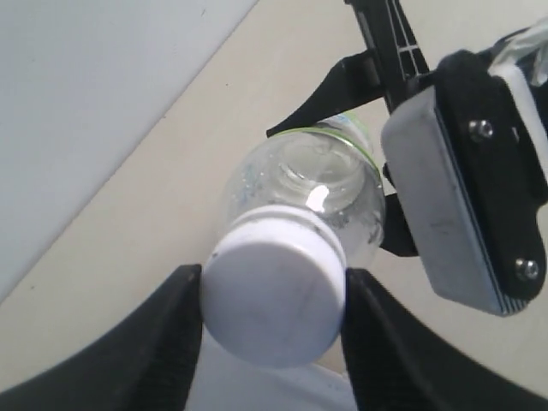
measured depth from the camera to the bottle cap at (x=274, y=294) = 10.6 centimeters
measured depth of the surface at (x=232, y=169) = 35.2 centimeters
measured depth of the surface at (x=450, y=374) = 6.9 centimeters
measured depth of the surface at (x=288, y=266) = 10.4 centimeters
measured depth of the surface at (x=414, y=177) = 13.4 centimeters
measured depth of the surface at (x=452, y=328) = 28.3 centimeters
